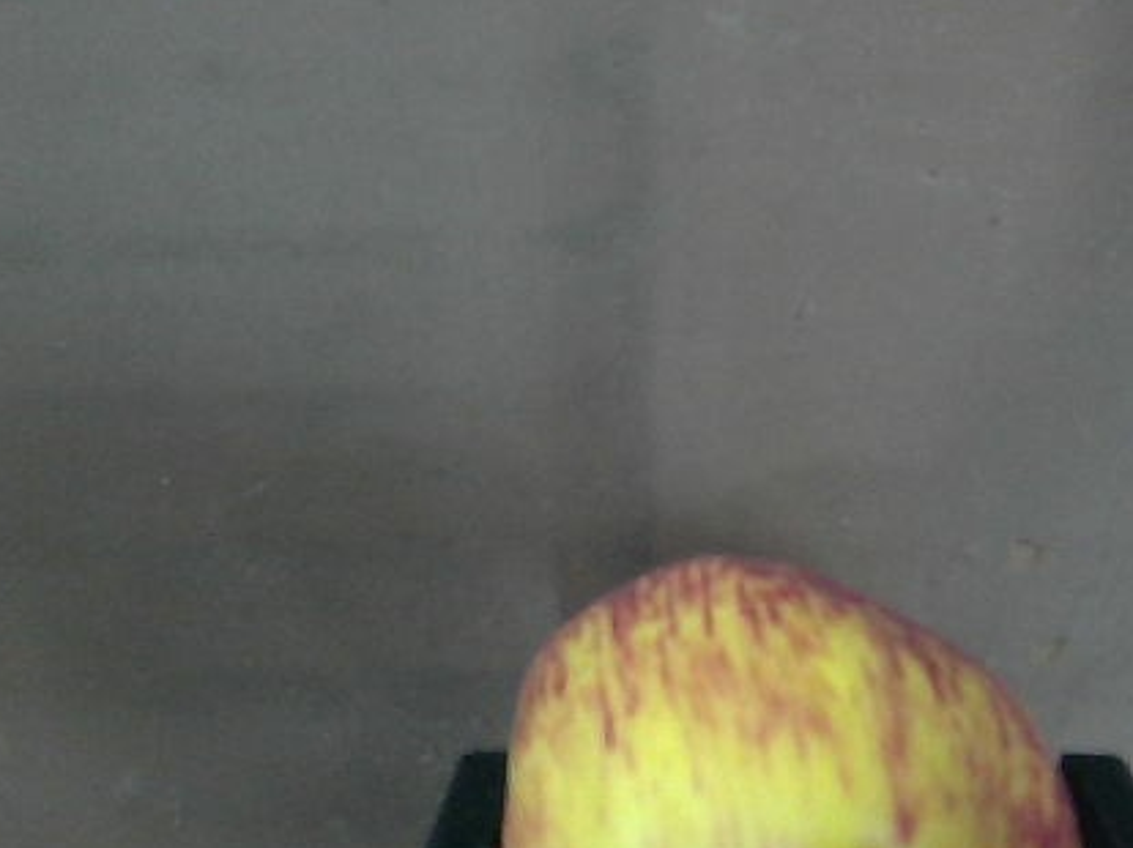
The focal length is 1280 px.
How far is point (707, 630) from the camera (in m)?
0.124
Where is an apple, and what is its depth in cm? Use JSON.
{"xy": [795, 843], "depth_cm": 10.9}
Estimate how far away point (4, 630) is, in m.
0.168
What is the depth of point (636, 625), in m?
0.130
